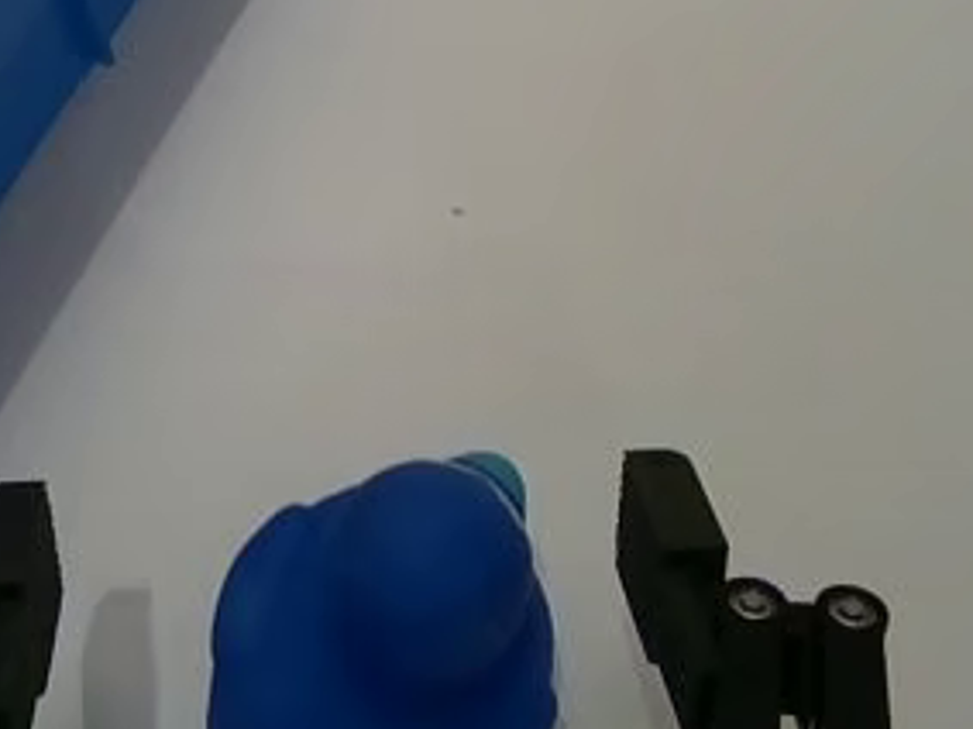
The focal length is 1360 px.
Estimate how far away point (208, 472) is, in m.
0.214
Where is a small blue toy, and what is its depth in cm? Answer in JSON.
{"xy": [383, 641], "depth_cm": 15.9}
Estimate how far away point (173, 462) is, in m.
0.215
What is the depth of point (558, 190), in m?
0.237
